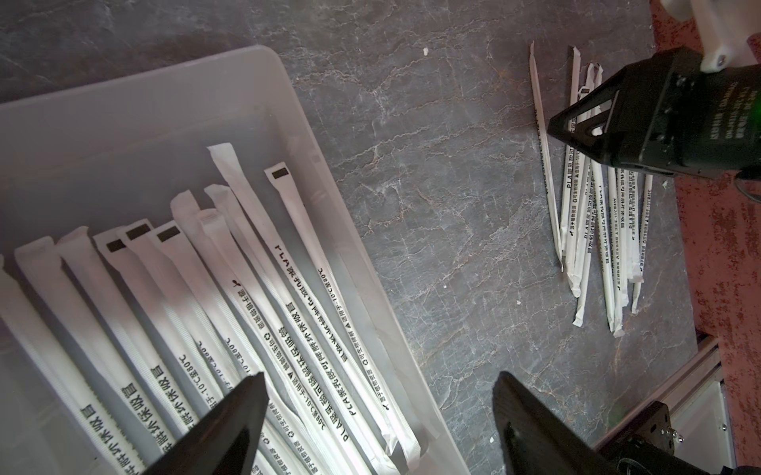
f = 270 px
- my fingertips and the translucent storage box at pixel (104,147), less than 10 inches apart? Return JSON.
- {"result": true}
